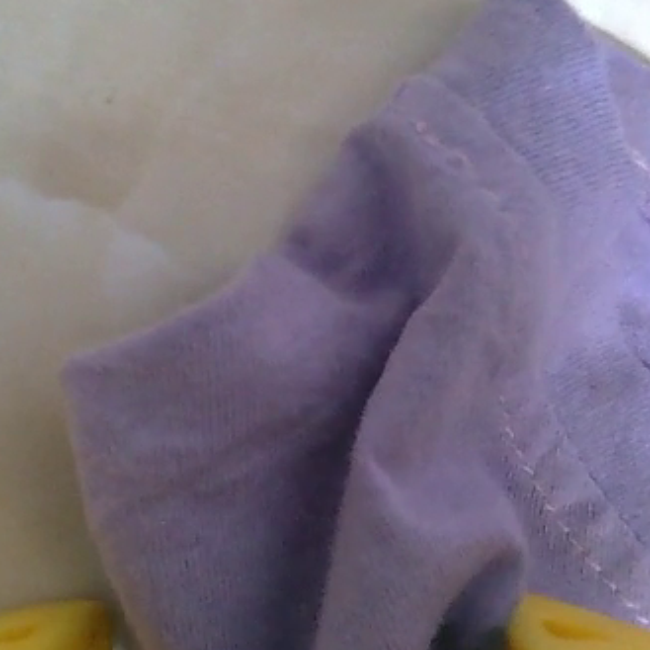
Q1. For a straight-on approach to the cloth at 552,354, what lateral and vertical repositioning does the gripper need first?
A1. 33 mm right, 27 mm up

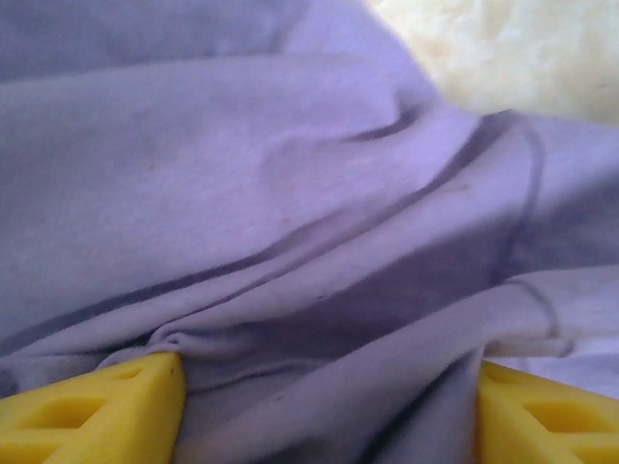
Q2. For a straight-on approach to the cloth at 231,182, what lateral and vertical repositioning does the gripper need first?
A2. 20 mm left, 38 mm up

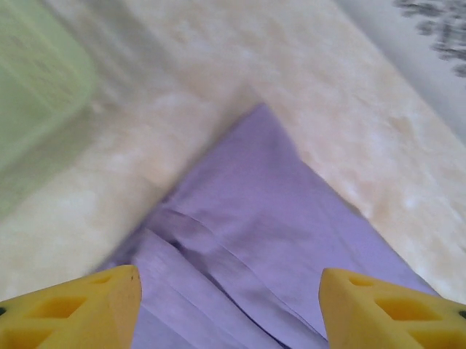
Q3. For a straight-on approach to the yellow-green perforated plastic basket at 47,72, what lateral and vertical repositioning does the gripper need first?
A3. 89 mm left, 57 mm up

